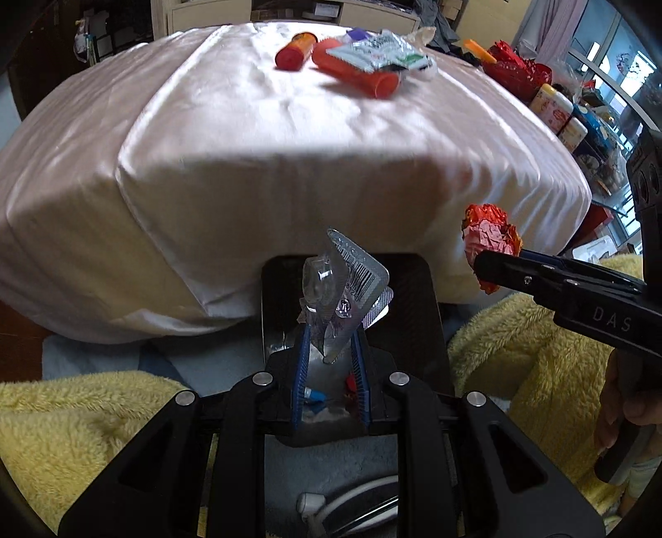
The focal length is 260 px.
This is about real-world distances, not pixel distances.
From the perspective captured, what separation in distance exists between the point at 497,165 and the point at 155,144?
0.846ft

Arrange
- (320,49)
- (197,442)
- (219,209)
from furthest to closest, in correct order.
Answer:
(320,49) → (219,209) → (197,442)

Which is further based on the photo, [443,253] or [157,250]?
[443,253]

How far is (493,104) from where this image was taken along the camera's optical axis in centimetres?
28.4

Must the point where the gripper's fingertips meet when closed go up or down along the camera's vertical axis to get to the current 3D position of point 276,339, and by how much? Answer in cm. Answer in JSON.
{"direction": "down", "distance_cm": 3.3}

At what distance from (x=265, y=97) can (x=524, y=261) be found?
0.660 ft

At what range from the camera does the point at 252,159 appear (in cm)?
13.0

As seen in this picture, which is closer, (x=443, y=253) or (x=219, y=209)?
(x=219, y=209)

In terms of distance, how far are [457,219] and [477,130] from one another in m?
0.096

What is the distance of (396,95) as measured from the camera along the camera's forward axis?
0.638 ft

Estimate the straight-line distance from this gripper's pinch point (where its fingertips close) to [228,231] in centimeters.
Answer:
11.0

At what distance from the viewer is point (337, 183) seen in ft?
0.522

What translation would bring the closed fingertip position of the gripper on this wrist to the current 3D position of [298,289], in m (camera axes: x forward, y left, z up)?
(0.122, 0.034, 0.012)

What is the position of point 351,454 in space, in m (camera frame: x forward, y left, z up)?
(0.372, -0.035, -0.343)

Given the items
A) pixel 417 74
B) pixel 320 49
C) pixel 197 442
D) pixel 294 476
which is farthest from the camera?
pixel 294 476

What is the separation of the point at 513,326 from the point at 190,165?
376 millimetres

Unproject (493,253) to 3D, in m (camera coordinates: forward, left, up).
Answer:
(0.122, -0.091, 0.007)

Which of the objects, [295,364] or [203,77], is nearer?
[295,364]

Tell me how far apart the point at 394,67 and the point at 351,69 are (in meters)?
0.043

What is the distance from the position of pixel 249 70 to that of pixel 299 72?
1.92 inches

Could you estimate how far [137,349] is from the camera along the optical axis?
0.371m

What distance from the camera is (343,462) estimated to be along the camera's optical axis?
36.3 centimetres

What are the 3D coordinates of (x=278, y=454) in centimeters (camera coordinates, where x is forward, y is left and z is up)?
(35.3, 9.4, -33.1)

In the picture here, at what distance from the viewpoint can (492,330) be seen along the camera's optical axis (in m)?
0.301

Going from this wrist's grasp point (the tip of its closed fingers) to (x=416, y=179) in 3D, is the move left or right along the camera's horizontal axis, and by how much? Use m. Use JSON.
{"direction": "right", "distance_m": 0.060}

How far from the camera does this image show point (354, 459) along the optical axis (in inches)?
14.49

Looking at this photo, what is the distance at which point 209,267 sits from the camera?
8.43 inches
